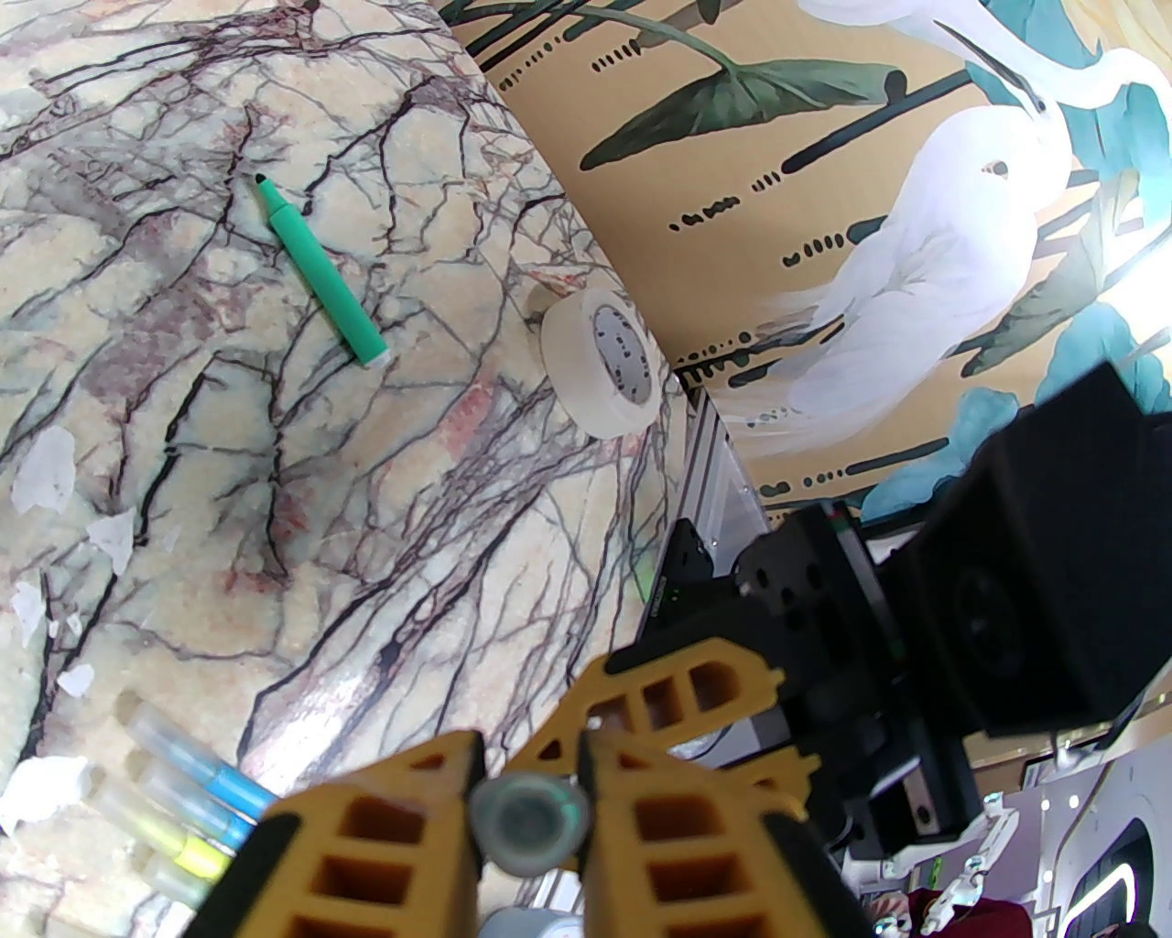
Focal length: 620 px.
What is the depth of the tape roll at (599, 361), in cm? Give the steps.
Physical size: about 11.6 cm
Edges: (571, 293), (634, 433)
Size in the image = sqrt((634 - 571)^2 + (433 - 293)^2) = 154 px
Distance = focal length * physical size / size in the image = 620 * 11.6 / 154 = 46.7 cm
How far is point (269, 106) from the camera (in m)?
0.289
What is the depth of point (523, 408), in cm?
40.4
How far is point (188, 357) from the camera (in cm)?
22.5
